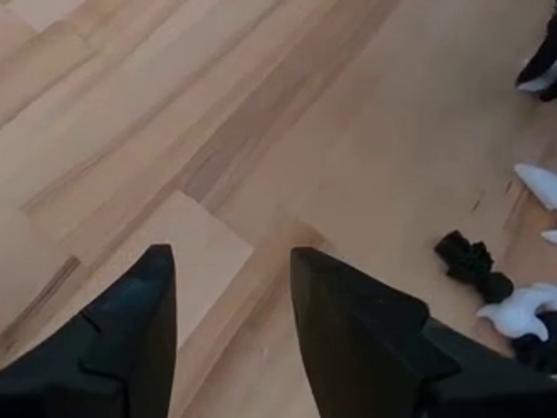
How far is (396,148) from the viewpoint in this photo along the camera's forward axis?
0.913 feet

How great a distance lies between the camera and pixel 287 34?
28.6 cm

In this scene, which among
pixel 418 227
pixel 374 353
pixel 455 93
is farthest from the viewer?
pixel 455 93

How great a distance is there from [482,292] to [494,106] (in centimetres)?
11.3

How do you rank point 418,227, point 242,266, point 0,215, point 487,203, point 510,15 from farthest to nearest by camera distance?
point 510,15
point 487,203
point 418,227
point 242,266
point 0,215

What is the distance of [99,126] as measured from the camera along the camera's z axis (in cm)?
22.7

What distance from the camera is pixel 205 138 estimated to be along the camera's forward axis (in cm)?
24.3

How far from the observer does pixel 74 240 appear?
0.668ft

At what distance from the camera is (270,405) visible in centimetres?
20.6

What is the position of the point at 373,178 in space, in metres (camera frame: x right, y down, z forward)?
(0.044, -0.015, 0.266)

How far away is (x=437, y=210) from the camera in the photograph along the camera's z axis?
0.889 ft

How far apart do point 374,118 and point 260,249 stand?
98mm

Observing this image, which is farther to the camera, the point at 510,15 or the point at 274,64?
the point at 510,15

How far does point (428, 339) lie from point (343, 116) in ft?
0.698

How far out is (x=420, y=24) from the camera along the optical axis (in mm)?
324

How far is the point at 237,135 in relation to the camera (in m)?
0.249

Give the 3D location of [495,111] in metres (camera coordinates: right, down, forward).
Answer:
(0.116, -0.053, 0.313)

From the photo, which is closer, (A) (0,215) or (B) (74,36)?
(A) (0,215)

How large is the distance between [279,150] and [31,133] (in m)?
0.111

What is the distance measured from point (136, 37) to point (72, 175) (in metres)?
0.081

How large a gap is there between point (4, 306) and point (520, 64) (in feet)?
1.011

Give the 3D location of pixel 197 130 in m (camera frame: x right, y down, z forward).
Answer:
(-0.037, -0.036, 0.243)

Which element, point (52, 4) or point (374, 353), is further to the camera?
point (52, 4)
